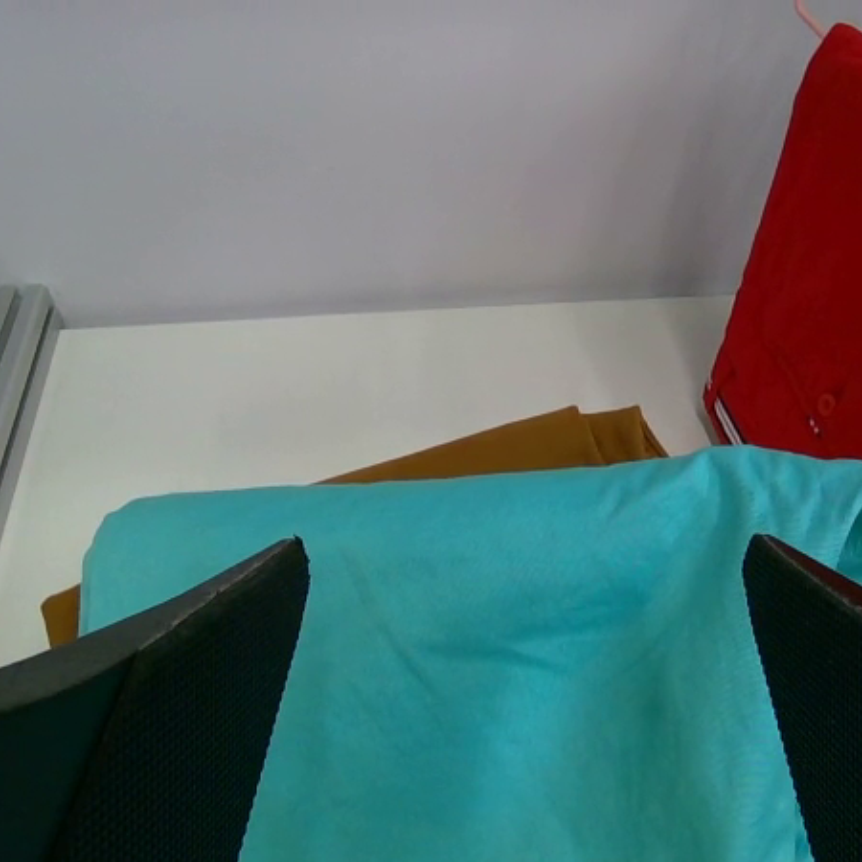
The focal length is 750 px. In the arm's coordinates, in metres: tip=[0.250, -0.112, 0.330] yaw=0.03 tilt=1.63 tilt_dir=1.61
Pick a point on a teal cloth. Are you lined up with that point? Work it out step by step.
Teal cloth: pixel (527, 726)
Spot straight below the gripper: (508, 759)
Gap right in the picture ≈ 0.005 m
Gap up in the picture ≈ 0.008 m
Picture right, in the arm's axes = (cos(yaw), sin(yaw)) = (cos(0.03), sin(0.03)) = (1.000, 0.030)
Picture up, in the arm's axes = (-sin(yaw), cos(yaw)) = (-0.030, 1.000)
Move = gap right × picture right + gap up × picture up = 0.005 × (1.000, 0.030) + 0.008 × (-0.030, 1.000) = (0.005, 0.008) m
Target = tip + move = (0.250, -0.112) + (0.005, 0.008) = (0.255, -0.104) m
Length of the move = √(0.005² + 0.008²) = 0.009 m
Lined up (within 0.02 m)? 0.009 < 0.02, so yes
